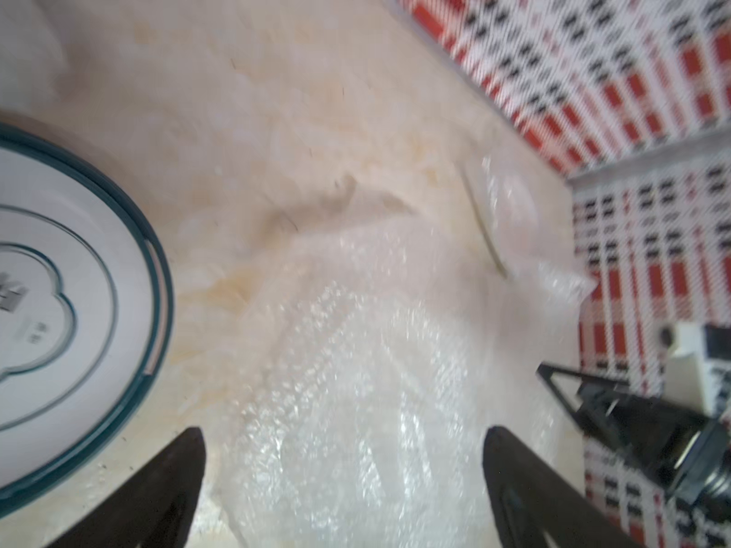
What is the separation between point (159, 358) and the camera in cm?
21.4

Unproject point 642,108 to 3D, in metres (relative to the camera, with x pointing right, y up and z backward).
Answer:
(0.532, 0.301, -0.634)

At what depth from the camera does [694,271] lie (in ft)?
2.14

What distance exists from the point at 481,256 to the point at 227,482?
1.414ft

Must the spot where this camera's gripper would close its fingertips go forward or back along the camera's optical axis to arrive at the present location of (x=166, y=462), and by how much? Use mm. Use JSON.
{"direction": "back", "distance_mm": 20}

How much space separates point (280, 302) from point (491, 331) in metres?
0.34

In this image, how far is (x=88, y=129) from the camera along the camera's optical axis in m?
0.21

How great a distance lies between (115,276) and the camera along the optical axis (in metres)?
0.20

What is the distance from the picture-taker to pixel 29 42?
198 millimetres

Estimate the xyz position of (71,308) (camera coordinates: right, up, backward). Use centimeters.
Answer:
(-19.5, -2.1, -18.8)

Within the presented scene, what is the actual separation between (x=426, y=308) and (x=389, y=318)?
65 mm

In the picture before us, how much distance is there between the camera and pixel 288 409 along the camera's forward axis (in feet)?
0.89

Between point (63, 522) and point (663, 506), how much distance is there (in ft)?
2.92

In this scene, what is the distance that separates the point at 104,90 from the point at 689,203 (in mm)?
978

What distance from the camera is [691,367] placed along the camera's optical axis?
11.58 inches

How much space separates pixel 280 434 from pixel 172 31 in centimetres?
34.8

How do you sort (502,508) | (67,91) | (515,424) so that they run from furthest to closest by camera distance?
1. (515,424)
2. (67,91)
3. (502,508)

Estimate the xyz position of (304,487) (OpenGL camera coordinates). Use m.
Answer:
(-0.055, -0.178, -0.271)

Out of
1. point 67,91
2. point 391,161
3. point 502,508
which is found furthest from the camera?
point 391,161

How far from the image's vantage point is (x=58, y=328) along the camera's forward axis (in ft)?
0.60

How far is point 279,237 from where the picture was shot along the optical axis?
0.29m

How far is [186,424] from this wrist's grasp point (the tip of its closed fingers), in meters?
0.19

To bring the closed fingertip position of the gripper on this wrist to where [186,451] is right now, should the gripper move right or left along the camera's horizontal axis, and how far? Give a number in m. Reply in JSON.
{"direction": "left", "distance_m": 0.043}

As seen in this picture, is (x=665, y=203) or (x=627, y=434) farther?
(x=665, y=203)

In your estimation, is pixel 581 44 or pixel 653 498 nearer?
pixel 581 44

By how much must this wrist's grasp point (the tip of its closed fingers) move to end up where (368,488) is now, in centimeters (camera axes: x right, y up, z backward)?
(0.9, -15.1, -21.4)
